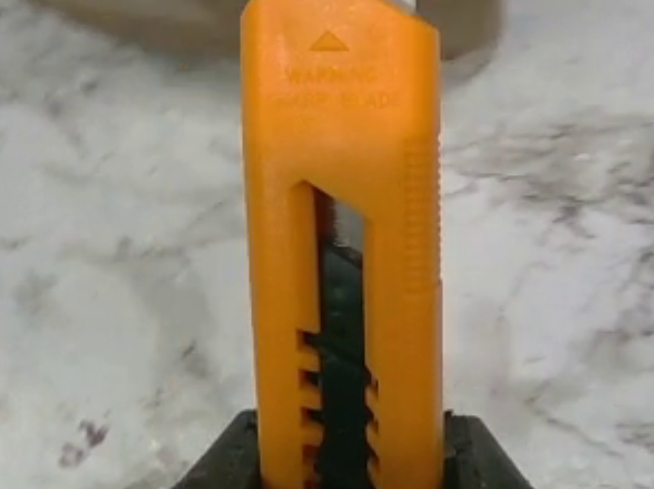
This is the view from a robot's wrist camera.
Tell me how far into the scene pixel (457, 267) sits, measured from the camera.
29.5 centimetres
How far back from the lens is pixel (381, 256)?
10.2 centimetres
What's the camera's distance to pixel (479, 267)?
29.4 centimetres
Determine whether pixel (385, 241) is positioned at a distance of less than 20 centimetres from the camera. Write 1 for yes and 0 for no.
1
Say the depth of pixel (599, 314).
28.9 centimetres
